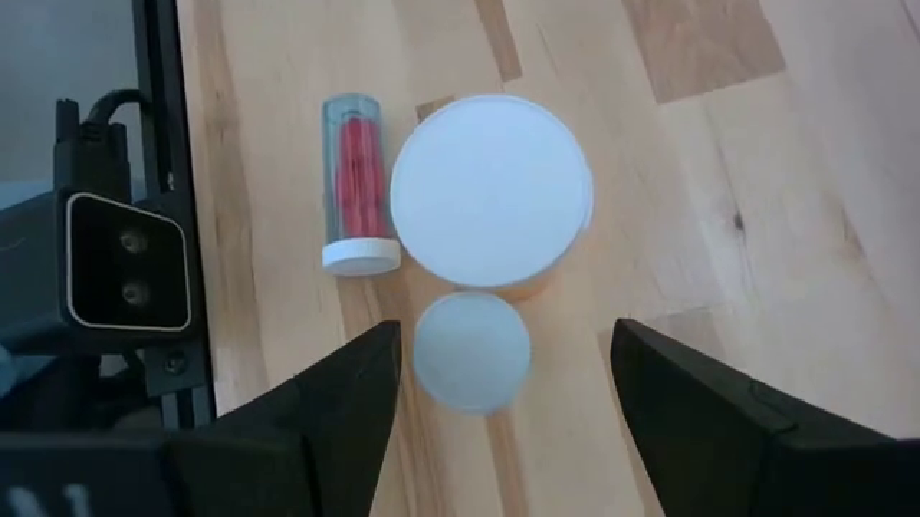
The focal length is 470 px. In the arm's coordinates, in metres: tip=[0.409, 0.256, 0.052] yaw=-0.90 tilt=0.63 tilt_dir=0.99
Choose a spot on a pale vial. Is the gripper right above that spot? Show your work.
Pale vial: pixel (470, 352)
Where the gripper would land: (511, 340)
Error right in the picture: about -0.010 m
Error up in the picture: about -0.003 m
Picture right, in the arm's axes = (cos(yaw), sin(yaw)) = (cos(-0.90), sin(-0.90)) = (0.622, -0.783)
Picture up, in the arm's axes = (-sin(yaw), cos(yaw)) = (0.783, 0.622)
Move = error right * picture right + error up * picture up = -0.010 * (0.622, -0.783) + (-0.003) * (0.783, 0.622) = (-0.009, 0.006) m
Goal = tip + move = (0.409, 0.256) + (-0.009, 0.006) = (0.400, 0.262) m
Distance to move = sqrt((-0.009)^2 + 0.006^2) = 0.011 m
Lined up (within 0.02 m)? 0.011 < 0.02, so yes
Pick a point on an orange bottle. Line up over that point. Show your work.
Orange bottle: pixel (492, 194)
Where the gripper would land: (511, 340)
Error right in the picture: about -0.002 m
Error up in the picture: about 0.031 m
Picture right, in the arm's axes = (cos(yaw), sin(yaw)) = (cos(-0.90), sin(-0.90)) = (0.622, -0.783)
Picture up, in the arm's axes = (-sin(yaw), cos(yaw)) = (0.783, 0.622)
Move = error right * picture right + error up * picture up = -0.002 * (0.622, -0.783) + 0.031 * (0.783, 0.622) = (0.023, 0.021) m
Goal = tip + move = (0.409, 0.256) + (0.023, 0.021) = (0.432, 0.277) m
Distance to move = sqrt(0.023^2 + 0.021^2) = 0.031 m
Lined up already (within 0.02 m)? 0.031 >= 0.02, so no
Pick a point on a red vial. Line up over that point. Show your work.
Red vial: pixel (355, 178)
Where the gripper would land: (511, 340)
Error right in the picture: about -0.058 m
Error up in the picture: about 0.059 m
Picture right, in the arm's axes = (cos(yaw), sin(yaw)) = (cos(-0.90), sin(-0.90)) = (0.622, -0.783)
Picture up, in the arm's axes = (-sin(yaw), cos(yaw)) = (0.783, 0.622)
Move = error right * picture right + error up * picture up = -0.058 * (0.622, -0.783) + 0.059 * (0.783, 0.622) = (0.010, 0.082) m
Goal = tip + move = (0.409, 0.256) + (0.010, 0.082) = (0.419, 0.338) m
Distance to move = sqrt(0.010^2 + 0.082^2) = 0.083 m
Lined up already (within 0.02 m)? 0.083 >= 0.02, so no
